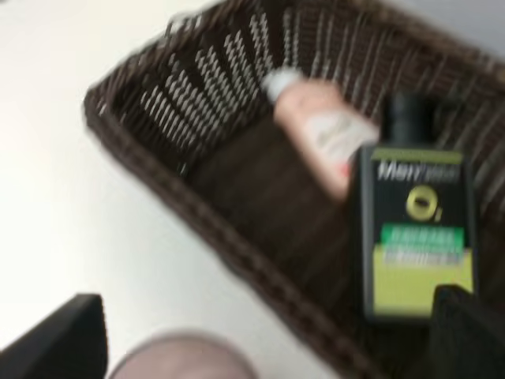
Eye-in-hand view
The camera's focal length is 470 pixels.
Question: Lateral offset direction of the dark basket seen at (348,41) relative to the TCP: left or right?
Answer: I'd say right.

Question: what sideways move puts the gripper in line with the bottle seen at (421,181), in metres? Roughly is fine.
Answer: Should be 0.09 m to the right.

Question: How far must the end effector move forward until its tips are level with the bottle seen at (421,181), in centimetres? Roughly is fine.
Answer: Approx. 15 cm.

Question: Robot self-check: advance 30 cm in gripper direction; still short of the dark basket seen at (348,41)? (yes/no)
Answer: no

